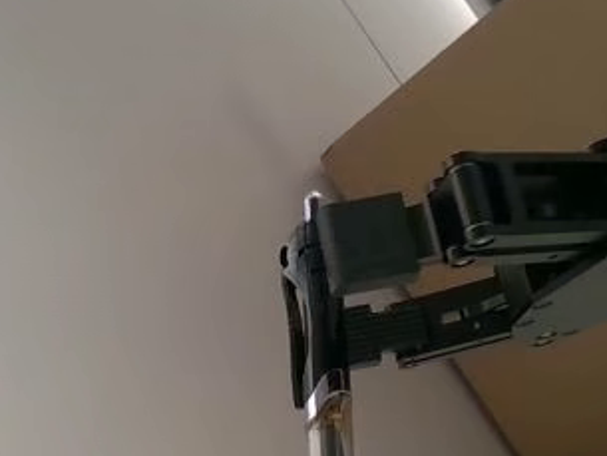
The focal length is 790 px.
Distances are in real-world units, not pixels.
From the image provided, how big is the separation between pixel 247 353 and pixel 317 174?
290 mm

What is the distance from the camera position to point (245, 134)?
87.4 centimetres

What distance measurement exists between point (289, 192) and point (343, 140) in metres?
0.096

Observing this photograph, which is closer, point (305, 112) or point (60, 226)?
point (60, 226)

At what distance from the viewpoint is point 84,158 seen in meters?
0.687

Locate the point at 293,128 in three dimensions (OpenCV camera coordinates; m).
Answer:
(-0.012, -0.117, 0.948)

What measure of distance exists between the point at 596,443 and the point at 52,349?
0.632 metres

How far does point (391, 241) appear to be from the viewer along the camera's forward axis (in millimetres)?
167

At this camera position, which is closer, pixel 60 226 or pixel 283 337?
pixel 60 226

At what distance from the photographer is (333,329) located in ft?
0.573

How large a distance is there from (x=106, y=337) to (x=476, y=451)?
1.643ft

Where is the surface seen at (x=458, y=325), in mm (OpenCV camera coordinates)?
(42, 26, 208)

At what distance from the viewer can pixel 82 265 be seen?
2.083ft

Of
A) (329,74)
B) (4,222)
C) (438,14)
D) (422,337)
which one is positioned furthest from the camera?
(438,14)

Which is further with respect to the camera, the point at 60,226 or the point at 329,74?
the point at 329,74

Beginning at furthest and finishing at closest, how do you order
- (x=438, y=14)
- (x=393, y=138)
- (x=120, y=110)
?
(x=438, y=14) → (x=393, y=138) → (x=120, y=110)

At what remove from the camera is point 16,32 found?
0.695m

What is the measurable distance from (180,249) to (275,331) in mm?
126

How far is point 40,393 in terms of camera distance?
556 mm

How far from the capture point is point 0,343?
55.4 cm

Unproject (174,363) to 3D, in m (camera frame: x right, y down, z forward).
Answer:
(-0.110, 0.115, 0.659)

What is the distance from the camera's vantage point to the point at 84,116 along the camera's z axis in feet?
2.321
